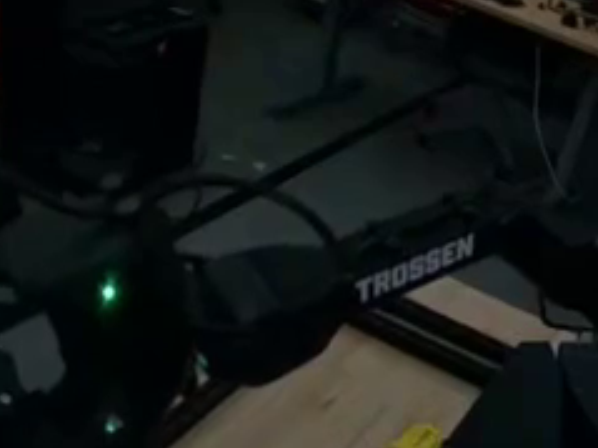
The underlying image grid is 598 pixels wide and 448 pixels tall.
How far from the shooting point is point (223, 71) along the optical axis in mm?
3795

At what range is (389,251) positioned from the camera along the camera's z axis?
528mm

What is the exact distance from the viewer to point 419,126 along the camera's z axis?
363.2cm

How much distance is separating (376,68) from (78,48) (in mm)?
2026

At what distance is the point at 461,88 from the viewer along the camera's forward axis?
3.999 m

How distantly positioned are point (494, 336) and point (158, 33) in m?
1.904

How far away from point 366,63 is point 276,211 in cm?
164.1

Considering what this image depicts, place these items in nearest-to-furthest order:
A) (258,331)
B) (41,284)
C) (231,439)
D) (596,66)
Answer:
(41,284) < (258,331) < (231,439) < (596,66)

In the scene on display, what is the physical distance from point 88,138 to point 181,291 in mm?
2293

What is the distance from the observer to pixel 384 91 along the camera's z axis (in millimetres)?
3968

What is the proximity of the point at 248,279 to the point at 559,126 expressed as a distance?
3.270 m

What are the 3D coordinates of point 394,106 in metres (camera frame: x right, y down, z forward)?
(0.446, -0.545, 3.779)

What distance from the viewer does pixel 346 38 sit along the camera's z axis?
4.472 metres

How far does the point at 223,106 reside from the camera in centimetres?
345.3

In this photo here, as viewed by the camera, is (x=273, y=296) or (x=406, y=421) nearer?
(x=273, y=296)

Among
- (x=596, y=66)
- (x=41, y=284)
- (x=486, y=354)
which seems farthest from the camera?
(x=596, y=66)

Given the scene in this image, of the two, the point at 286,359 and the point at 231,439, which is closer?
the point at 286,359

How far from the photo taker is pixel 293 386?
864mm

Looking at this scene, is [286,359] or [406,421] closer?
[286,359]

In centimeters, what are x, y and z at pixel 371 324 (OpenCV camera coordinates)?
(8.7, 11.8, 96.0)

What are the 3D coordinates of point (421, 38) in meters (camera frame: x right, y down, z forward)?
(0.673, -1.014, 4.433)

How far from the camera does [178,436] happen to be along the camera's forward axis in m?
0.785

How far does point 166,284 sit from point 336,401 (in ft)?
1.442
